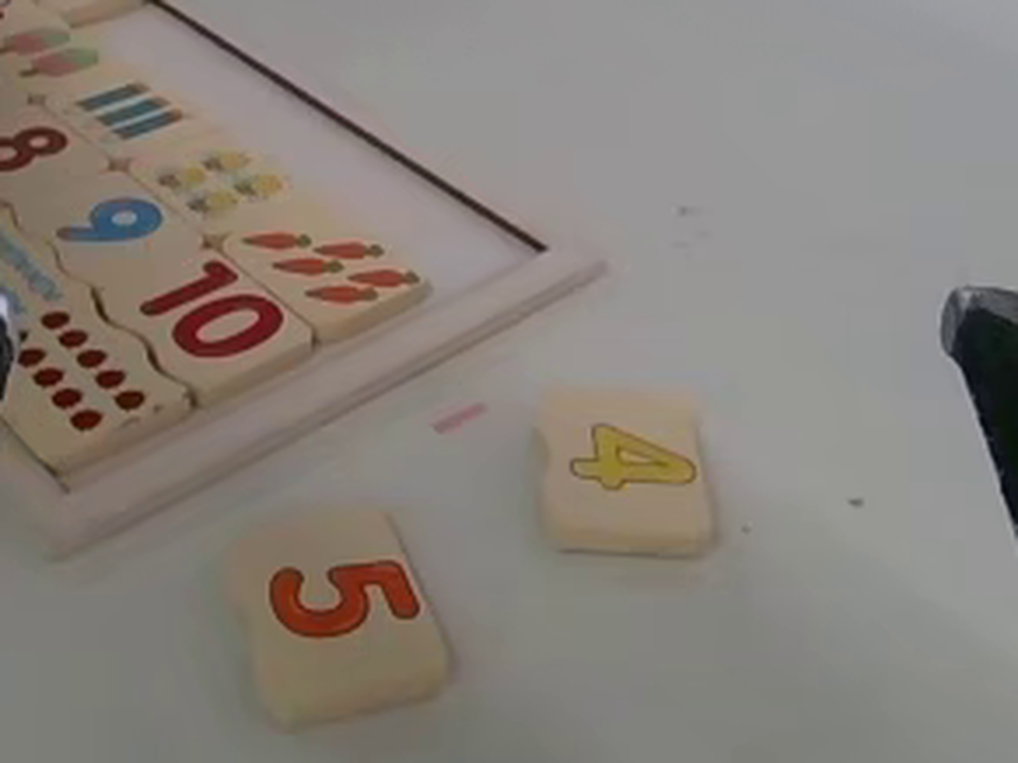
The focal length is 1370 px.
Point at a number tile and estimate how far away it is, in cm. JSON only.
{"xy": [323, 589], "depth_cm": 20.7}
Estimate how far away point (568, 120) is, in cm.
32.7
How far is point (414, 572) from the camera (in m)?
0.213
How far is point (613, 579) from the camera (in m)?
0.213
